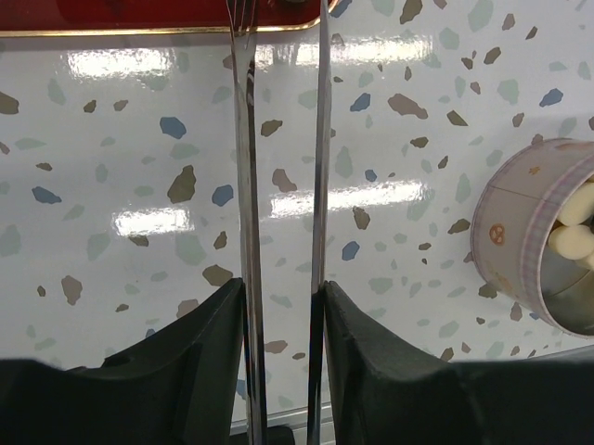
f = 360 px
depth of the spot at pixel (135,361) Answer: 6.8 cm.
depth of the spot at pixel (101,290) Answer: 23.9 cm.
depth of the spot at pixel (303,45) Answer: 22.0 cm.
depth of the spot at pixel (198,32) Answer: 20.6 cm.
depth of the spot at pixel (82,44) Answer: 19.7 cm.
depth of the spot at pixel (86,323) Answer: 24.3 cm.
